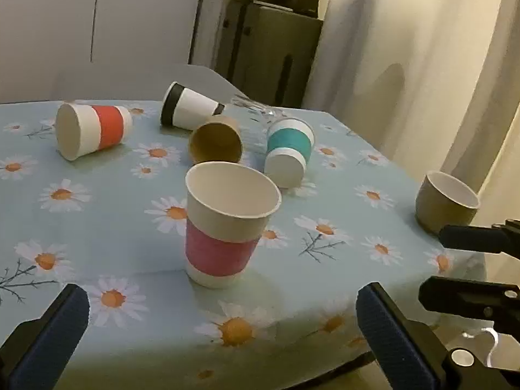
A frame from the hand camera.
If the camera image were flipped horizontally, on which side of the red-banded cup at pixel (93, 129) would the pink-banded paper cup at pixel (226, 224) appear, left or right? Answer in JSON. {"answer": "left"}
If a detector's box for the black-and-white cup at pixel (188, 106) landed squarely on the olive cup at pixel (445, 203), is the box displaced to the right or left of where it belongs? Answer in JSON. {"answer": "right"}
If fog creeps into the image from the bottom edge, which of the red-banded cup at pixel (93, 129) or the olive cup at pixel (445, 203) is swallowed first? Answer in JSON. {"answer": "the olive cup"}
Which of the teal-banded cup at pixel (289, 151) or the pink-banded paper cup at pixel (226, 224) could the wrist camera touch with a shorter straight move? Answer in JSON. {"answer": "the pink-banded paper cup"}
A hand sweeping in sideways from the left side of the frame would come level with which one first, the olive cup at pixel (445, 203) or the black-and-white cup at pixel (188, 106)? Answer in JSON. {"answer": "the black-and-white cup"}
Suppose an object were set at the exact midpoint of the red-banded cup at pixel (93, 129) and the brown cup at pixel (216, 141). Would it show up right of the red-banded cup at pixel (93, 129) in the image? Answer in JSON. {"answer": "yes"}
